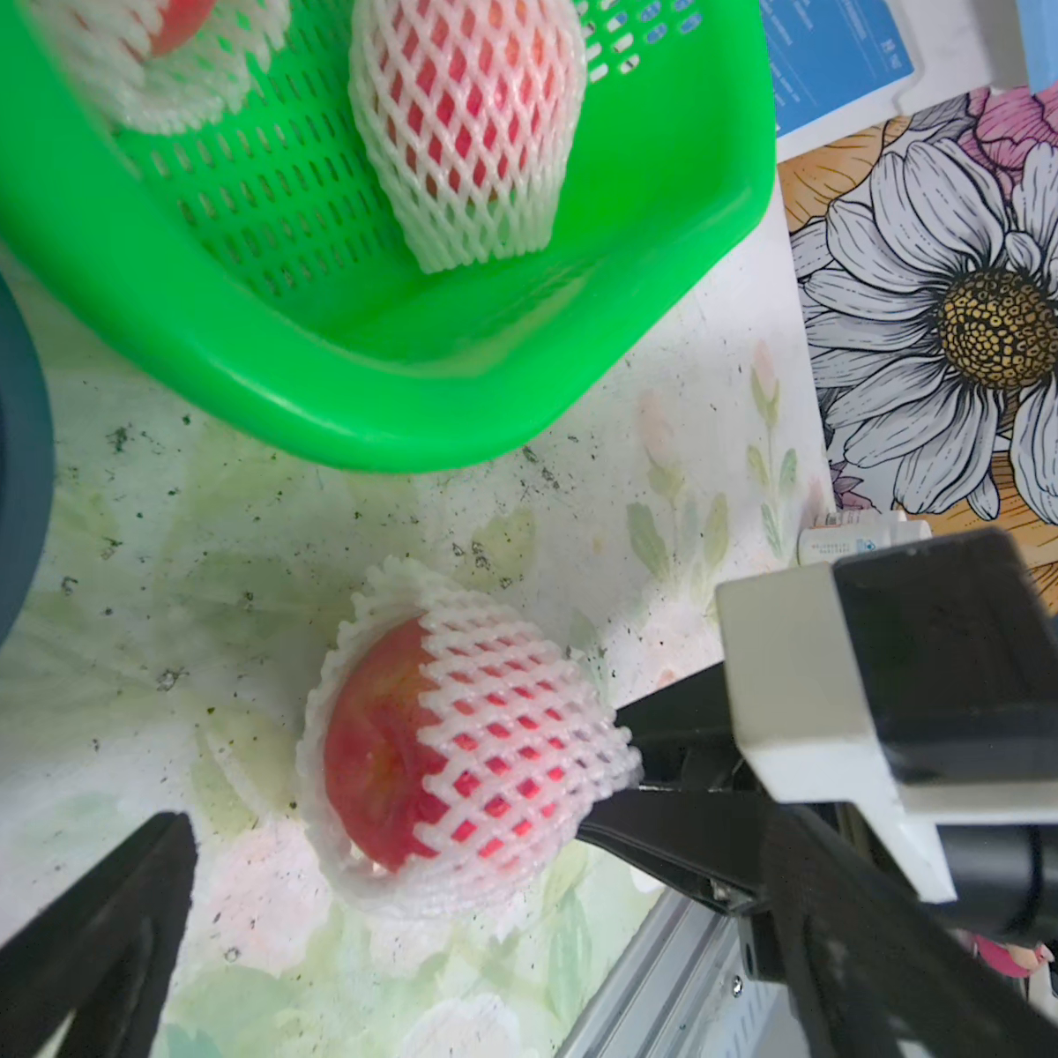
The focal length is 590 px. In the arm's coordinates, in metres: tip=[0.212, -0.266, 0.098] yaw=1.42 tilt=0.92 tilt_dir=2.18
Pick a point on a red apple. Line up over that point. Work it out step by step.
Red apple: pixel (378, 762)
Spot straight below the gripper: (251, 737)
Offset right in the image ≈ 0.012 m
Offset up in the image ≈ 0.001 m
Image right, in the arm's axes = (cos(yaw), sin(yaw)) = (cos(1.42), sin(1.42)) = (0.150, 0.989)
Image up, in the arm's axes = (-sin(yaw), cos(yaw)) = (-0.989, 0.150)
Move = offset right × image right + offset up × image up = 0.012 × (0.150, 0.989) + 0.001 × (-0.989, 0.150) = (0.001, 0.012) m
New position = tip + move = (0.212, -0.266) + (0.001, 0.012) = (0.213, -0.254) m
Distance to move = √(0.001² + 0.012²) = 0.012 m
Already lined up (within 0.02 m)? 0.012 < 0.02, so yes
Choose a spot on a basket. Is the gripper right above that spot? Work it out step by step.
Basket: pixel (131, 218)
Spot straight below the gripper: (251, 737)
Offset right in the image ≈ -0.054 m
Offset up in the image ≈ 0.077 m
Image right, in the arm's axes = (cos(yaw), sin(yaw)) = (cos(1.42), sin(1.42)) = (0.150, 0.989)
Image up, in the arm's axes = (-sin(yaw), cos(yaw)) = (-0.989, 0.150)
Move = offset right × image right + offset up × image up = -0.054 × (0.150, 0.989) + 0.077 × (-0.989, 0.150) = (-0.084, -0.042) m
New position = tip + move = (0.212, -0.266) + (-0.084, -0.042) = (0.128, -0.308) m
Distance to move = √((-0.084)² + (-0.042)²) = 0.094 m
Lined up (within 0.02 m)? 0.094 ≥ 0.02, so no
